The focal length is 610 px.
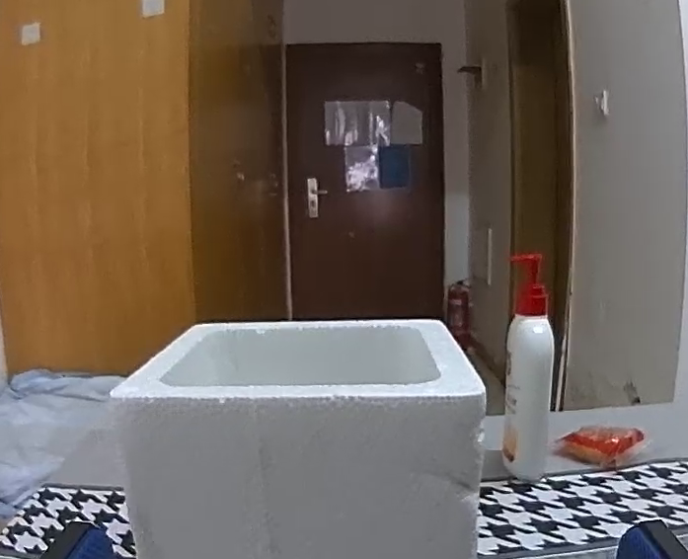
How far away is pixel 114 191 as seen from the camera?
1.463m

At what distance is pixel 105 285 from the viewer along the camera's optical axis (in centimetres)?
149.4

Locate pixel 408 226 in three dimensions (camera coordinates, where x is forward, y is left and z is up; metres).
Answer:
(3.970, -0.418, 0.348)

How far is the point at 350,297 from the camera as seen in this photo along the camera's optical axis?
4.019 meters

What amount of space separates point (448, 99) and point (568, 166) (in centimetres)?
179.0

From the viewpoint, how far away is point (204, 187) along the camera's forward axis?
1639mm

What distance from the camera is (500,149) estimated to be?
3.131 m

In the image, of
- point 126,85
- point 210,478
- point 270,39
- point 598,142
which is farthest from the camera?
point 270,39

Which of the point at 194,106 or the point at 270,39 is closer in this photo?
the point at 194,106

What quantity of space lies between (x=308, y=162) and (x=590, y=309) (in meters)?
2.351

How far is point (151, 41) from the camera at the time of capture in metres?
1.414

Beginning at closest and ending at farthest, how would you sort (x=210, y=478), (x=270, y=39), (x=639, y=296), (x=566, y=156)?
(x=210, y=478) → (x=639, y=296) → (x=566, y=156) → (x=270, y=39)

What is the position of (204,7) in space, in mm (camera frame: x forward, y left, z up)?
(1555, 389, 768)

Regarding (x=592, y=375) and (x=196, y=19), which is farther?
(x=592, y=375)

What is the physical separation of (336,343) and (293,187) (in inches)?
141.33

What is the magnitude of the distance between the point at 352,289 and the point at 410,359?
3613 mm

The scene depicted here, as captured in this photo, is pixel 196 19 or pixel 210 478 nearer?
pixel 210 478

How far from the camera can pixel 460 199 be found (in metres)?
3.950

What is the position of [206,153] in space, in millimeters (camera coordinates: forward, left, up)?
(1659, 384, 358)

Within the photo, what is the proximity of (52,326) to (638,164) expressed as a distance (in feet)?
5.655

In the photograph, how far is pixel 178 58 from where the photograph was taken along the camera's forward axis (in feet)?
4.660

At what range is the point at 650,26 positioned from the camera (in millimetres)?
1467

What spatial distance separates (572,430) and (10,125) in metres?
1.529
